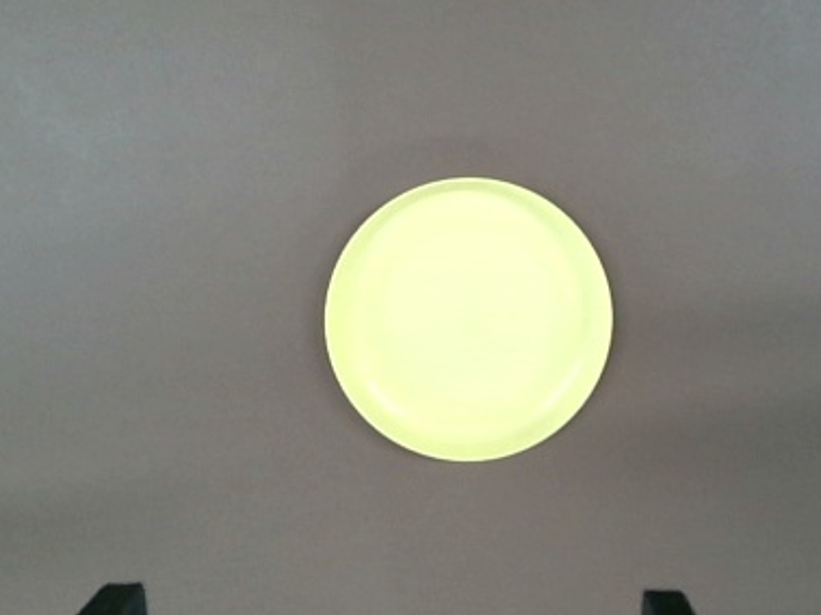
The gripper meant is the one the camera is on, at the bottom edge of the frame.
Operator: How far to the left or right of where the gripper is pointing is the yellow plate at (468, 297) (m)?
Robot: 0.021 to the right
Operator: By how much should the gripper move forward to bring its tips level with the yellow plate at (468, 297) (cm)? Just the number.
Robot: 38.7
